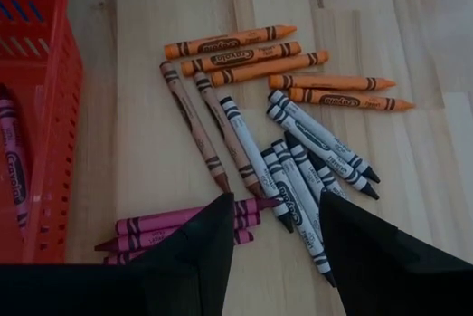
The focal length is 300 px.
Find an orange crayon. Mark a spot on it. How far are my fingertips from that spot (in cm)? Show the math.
Where the fingertips would meet: pixel (278, 204), depth: about 10.9 cm
Orange crayon: pixel (214, 43), depth: about 19.0 cm
Forward = object depth - fingertip depth = 19.0 - 10.9 = 8.1 cm
Right of the fingertips: about -3.3 cm
Down from the fingertips: about -9.0 cm
Total distance = sqrt(forward^2 + right^2 + down^2) = sqrt(8.1^2 + (-3.3)^2 + (-9.0)^2) = 12.5 cm
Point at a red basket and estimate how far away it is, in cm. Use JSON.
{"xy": [17, 52], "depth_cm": 16.5}
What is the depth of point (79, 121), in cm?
17.3
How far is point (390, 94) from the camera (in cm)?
21.1
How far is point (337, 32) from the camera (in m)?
0.215
